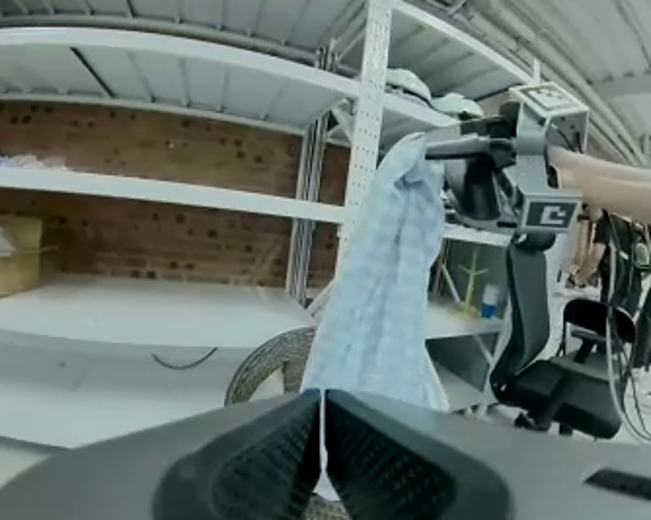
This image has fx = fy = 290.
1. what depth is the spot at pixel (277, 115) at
~1.258m.
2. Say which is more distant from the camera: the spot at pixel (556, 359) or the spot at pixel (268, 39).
The spot at pixel (268, 39).
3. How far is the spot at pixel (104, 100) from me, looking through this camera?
~1.043m.
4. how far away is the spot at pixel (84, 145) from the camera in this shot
~1.102m.
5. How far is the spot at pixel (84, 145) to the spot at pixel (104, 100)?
~0.237m.
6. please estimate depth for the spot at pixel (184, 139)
~1.279m.
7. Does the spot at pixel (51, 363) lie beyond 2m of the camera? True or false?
False.
